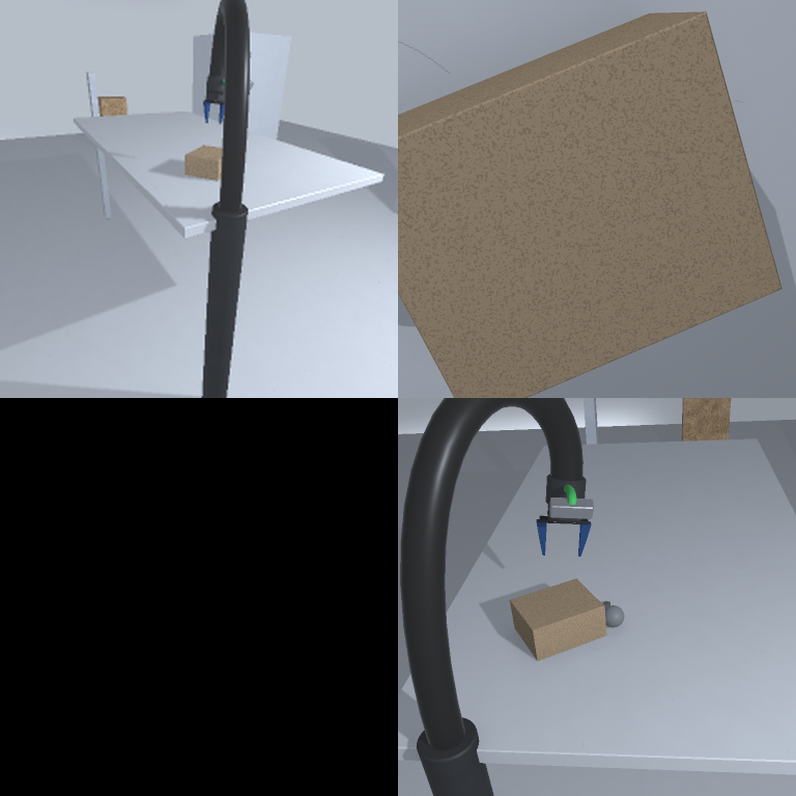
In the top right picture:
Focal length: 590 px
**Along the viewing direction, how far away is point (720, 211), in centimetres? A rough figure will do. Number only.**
24

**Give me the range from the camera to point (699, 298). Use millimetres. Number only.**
246

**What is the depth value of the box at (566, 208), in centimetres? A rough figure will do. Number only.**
22

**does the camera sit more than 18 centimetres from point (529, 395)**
yes

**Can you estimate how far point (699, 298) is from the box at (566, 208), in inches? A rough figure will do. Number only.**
3

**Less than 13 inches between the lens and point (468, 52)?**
yes

